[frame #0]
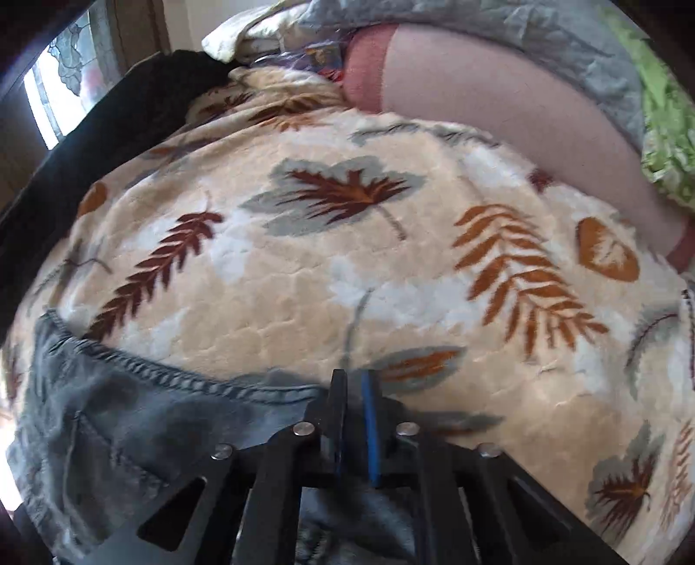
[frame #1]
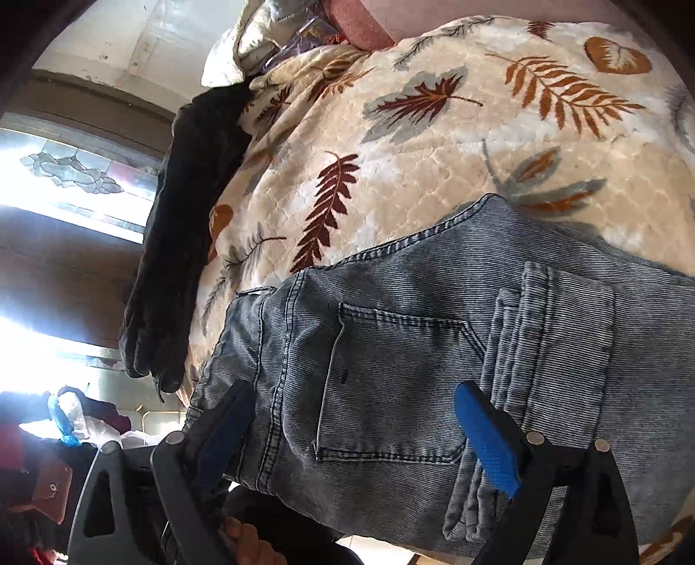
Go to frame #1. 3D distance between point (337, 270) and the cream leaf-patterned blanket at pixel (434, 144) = 15.6 cm.
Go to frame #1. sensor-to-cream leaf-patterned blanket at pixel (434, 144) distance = 21.3 cm.
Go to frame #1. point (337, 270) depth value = 20.7 cm.
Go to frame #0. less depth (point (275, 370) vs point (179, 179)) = Point (275, 370).
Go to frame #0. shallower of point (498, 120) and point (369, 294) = Point (369, 294).
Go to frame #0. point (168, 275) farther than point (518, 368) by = 3.4 cm.
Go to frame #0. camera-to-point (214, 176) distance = 24.1 cm.
